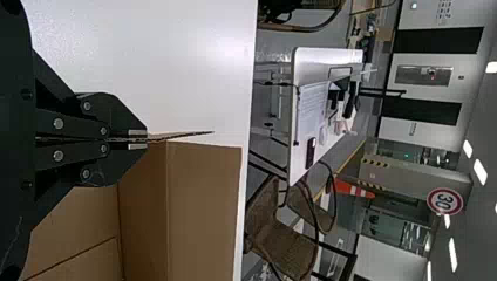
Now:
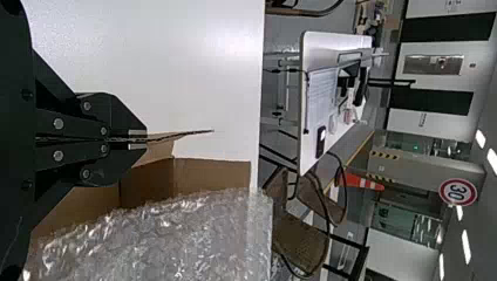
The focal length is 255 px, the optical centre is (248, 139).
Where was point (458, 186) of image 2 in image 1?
[445, 196]
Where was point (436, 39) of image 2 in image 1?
[427, 50]
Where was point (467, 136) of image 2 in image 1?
[455, 145]
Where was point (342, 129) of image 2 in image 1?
[333, 140]
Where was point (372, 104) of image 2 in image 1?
[364, 113]
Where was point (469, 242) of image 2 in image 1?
[456, 251]
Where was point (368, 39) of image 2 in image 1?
[359, 52]
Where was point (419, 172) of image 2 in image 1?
[408, 180]
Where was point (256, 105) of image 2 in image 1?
[245, 124]
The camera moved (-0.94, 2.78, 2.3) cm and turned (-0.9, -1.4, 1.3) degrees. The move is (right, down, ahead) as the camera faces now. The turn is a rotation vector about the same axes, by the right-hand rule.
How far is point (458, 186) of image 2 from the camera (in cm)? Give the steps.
Match in image 1: (445, 196)
Lens distortion: small
With the camera's turn undone = (445, 196) rotated by (0.9, 1.4, -1.3) degrees = (456, 188)
Disparity in x = 456 − 458 = -2 px, too small to triangulate
Depth by eye ≈ 382.5 cm
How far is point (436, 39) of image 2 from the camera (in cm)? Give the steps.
Match in image 1: (427, 50)
Lens distortion: small
With the camera's turn undone = (427, 50) rotated by (0.9, 1.4, -1.3) degrees = (435, 40)
Disparity in x = 435 − 436 = -1 px, too small to triangulate
Depth by eye ≈ 785.3 cm
